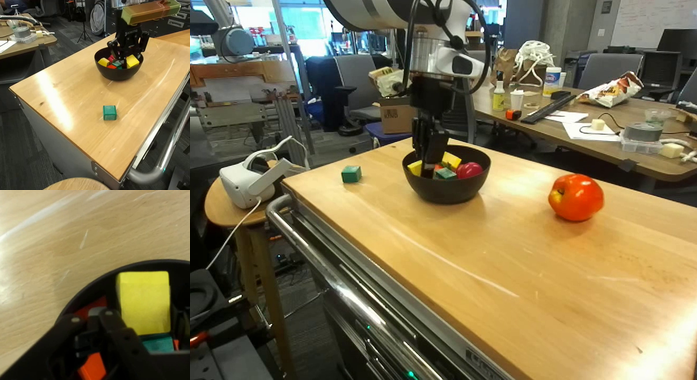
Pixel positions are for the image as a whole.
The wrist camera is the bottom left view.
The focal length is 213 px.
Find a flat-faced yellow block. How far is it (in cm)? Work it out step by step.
Position in the image: (145, 303)
Opposite edges: (119, 304), (170, 302)
Apparent size = sqrt((170 - 119)^2 + (304 - 302)^2) = 51 px
True size ≈ 3.6 cm
Depth = focal length * true size / apparent size = 213 * 3.6 / 51 = 15.0 cm
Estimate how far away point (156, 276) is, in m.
0.150
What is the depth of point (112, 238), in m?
0.199
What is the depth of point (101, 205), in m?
0.193
